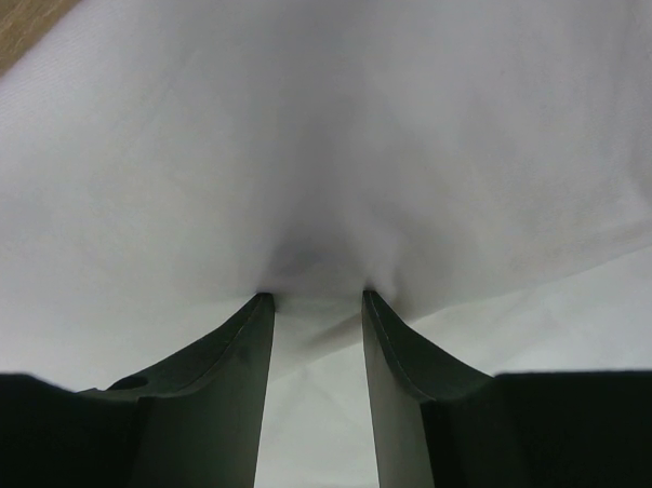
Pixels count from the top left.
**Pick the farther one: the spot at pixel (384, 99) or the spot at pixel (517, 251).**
That's the spot at pixel (517, 251).

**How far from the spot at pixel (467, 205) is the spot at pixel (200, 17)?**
Straight line: 9.2 cm.

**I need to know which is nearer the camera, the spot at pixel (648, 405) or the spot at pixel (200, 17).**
Should be the spot at pixel (648, 405).

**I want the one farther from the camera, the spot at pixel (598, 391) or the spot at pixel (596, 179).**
The farther one is the spot at pixel (596, 179).

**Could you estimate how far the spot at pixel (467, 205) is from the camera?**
It's about 13.5 cm away.

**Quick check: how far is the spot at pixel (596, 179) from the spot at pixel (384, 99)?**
That's roughly 7.6 cm.

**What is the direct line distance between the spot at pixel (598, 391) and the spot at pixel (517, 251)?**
They're about 12.3 cm apart.

